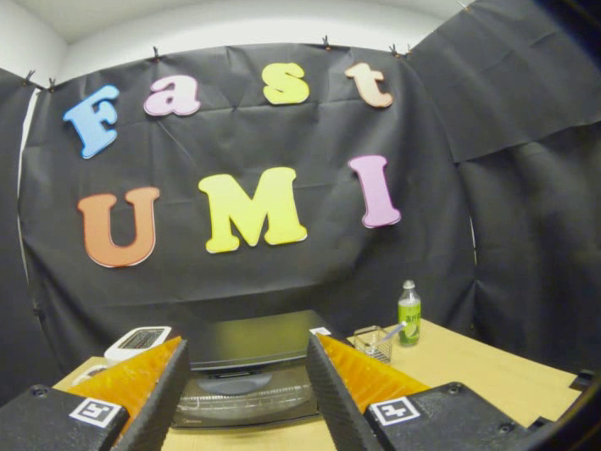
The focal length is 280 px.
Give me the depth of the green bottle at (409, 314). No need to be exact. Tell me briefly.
That's 24 in.

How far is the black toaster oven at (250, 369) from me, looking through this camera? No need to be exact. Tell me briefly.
13 in.

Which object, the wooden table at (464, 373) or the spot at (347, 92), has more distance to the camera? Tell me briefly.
The farther one is the spot at (347, 92).

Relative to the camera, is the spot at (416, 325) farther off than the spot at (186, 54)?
no

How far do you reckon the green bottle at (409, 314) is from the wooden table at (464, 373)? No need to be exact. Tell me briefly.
roughly 9 in

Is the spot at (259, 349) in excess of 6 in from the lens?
yes

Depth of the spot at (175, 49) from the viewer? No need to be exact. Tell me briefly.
I'd estimate 41 in.

